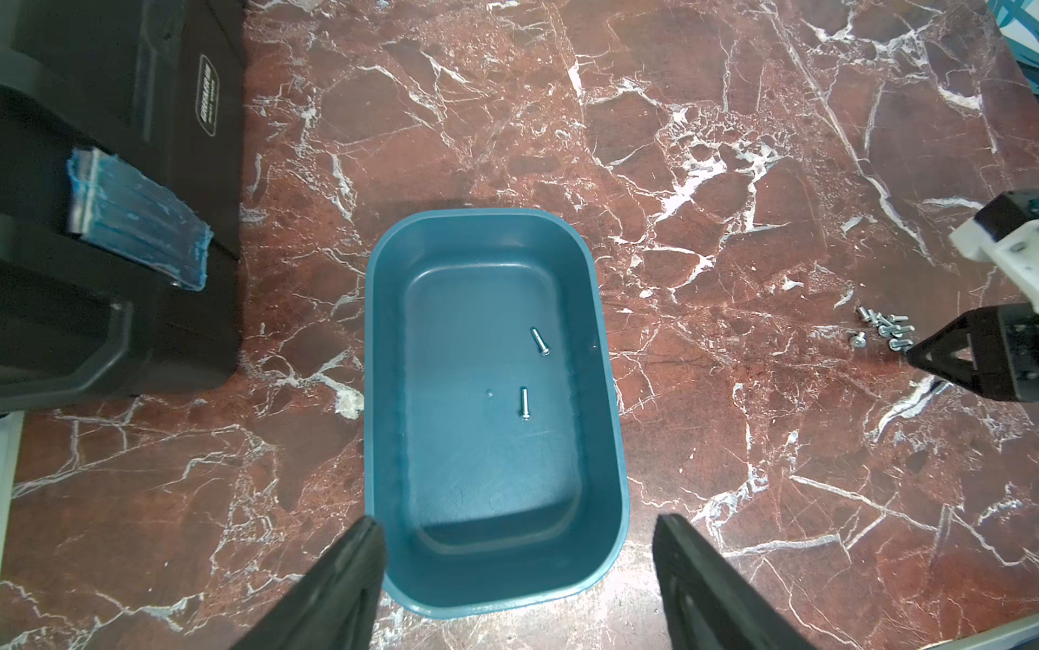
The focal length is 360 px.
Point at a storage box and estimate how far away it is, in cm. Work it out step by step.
Pixel: (495, 595)
Edge pixels: (365, 424), (614, 393)
Size in pixels = √((614 − 365)² + (424 − 393)²) = 251 px
Real size ≈ 16.5 cm
Depth = focal length × real size ÷ size in pixels = 360 × 16.5 ÷ 251 = 23.7 cm
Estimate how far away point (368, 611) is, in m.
0.085
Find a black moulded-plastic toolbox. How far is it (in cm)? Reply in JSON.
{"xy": [112, 314], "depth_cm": 17.9}
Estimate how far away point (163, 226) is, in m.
0.203
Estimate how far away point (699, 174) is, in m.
0.387
